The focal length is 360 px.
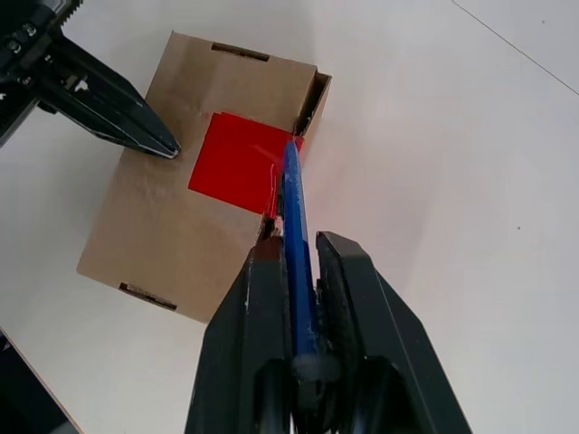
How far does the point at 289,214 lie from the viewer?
98mm

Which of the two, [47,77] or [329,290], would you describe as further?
[47,77]

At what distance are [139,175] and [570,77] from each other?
0.957 ft

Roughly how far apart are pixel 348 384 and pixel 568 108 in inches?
10.92

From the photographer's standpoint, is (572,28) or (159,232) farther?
(572,28)

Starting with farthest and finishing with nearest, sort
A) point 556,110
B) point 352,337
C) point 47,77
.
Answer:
point 556,110
point 47,77
point 352,337

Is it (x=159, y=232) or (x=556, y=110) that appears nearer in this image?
(x=159, y=232)

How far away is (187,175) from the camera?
7.35 inches

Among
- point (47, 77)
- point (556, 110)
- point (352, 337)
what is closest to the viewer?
point (352, 337)

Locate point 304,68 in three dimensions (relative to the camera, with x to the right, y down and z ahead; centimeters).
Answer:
(1.1, -8.0, 19.3)

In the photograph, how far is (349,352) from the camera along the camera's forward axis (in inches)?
2.40

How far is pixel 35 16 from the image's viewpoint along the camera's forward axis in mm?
149

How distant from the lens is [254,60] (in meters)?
0.20

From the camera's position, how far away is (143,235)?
0.602 ft

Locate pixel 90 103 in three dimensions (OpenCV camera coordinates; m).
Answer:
(-0.095, -0.055, 0.171)

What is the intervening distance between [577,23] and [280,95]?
22.9 centimetres

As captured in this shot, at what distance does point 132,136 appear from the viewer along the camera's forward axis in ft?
0.57

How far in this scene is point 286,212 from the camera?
10.0 centimetres

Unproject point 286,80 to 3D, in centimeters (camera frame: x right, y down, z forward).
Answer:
(0.1, -7.3, 19.3)

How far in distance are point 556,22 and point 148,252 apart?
316 millimetres

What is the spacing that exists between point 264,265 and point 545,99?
26.7cm

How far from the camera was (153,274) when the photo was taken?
7.11 inches

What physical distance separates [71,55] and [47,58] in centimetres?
1.1
